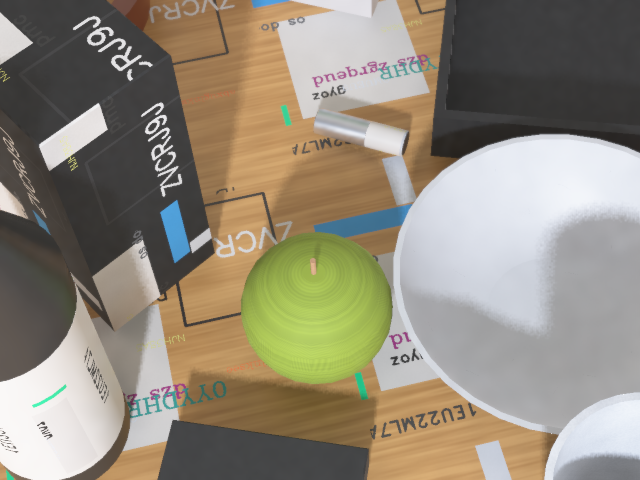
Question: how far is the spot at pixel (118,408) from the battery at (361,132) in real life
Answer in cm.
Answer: Roughly 19.8 centimetres.

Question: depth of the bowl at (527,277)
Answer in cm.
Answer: Roughly 57.6 centimetres.

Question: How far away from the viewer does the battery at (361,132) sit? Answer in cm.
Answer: Roughly 61.7 centimetres.

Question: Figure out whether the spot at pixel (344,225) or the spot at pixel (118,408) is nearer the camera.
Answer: The spot at pixel (118,408).

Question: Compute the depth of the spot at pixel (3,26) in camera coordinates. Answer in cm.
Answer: Roughly 47.6 centimetres.

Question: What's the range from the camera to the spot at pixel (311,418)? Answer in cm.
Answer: Roughly 54.6 centimetres.

